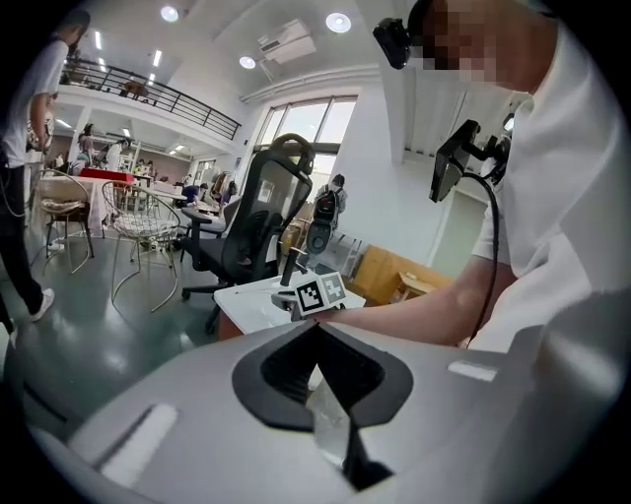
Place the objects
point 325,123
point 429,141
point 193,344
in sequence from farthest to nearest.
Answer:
point 325,123 > point 429,141 > point 193,344

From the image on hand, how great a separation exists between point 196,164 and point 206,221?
6798 millimetres

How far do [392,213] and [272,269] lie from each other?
246.6 centimetres

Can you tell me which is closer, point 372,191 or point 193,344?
point 193,344

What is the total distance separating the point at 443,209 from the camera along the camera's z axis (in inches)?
82.05

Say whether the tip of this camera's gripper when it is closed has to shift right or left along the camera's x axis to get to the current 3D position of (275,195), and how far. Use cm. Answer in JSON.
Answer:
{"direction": "left", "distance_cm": 20.3}

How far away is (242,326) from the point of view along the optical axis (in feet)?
1.172

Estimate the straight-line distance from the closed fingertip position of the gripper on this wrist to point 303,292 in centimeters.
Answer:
18.1

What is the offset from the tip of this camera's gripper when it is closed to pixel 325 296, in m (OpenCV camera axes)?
(0.012, 0.032, 0.152)

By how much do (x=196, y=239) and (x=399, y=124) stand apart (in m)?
2.457

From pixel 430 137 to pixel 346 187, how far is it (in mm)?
1754

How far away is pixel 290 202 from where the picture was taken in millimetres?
831

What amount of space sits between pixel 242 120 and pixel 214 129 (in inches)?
46.37

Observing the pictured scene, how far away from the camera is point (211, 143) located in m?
3.744

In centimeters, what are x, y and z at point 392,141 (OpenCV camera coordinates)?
(120.3, -168.5, 184.3)

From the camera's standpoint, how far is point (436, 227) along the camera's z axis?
7.105 ft

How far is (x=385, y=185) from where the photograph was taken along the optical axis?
251.8 centimetres

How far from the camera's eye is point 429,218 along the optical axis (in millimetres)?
2210

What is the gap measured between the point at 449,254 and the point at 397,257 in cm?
95.7

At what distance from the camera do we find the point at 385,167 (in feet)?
8.149

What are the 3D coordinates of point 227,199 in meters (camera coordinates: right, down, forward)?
(-2.657, -1.539, 4.009)

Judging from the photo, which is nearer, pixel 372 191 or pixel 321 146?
pixel 372 191

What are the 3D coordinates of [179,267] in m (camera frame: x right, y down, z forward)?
(-1.323, 0.171, 1.160)

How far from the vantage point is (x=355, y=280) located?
110.26 inches

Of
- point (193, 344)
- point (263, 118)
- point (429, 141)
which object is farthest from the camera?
point (263, 118)

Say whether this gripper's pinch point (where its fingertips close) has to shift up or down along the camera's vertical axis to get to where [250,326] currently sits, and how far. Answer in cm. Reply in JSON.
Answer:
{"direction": "down", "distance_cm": 16.0}

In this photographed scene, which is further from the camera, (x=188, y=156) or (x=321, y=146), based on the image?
(x=188, y=156)
